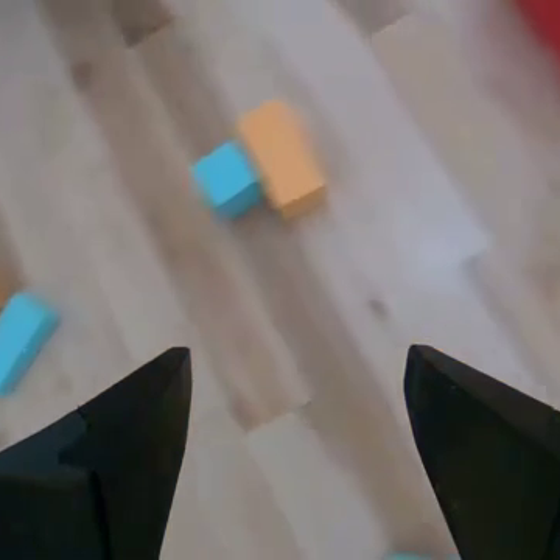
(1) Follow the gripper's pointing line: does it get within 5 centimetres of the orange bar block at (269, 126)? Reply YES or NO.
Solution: YES.
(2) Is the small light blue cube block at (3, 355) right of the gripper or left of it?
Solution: left
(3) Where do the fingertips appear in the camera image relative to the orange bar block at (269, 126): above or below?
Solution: Below.
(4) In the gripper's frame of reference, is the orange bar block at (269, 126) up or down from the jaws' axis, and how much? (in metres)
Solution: up 0.04
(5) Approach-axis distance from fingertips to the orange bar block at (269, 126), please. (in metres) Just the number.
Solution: 0.20
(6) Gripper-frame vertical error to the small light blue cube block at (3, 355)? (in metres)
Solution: down 0.09
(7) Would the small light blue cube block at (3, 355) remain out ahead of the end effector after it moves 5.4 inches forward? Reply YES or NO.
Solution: YES.
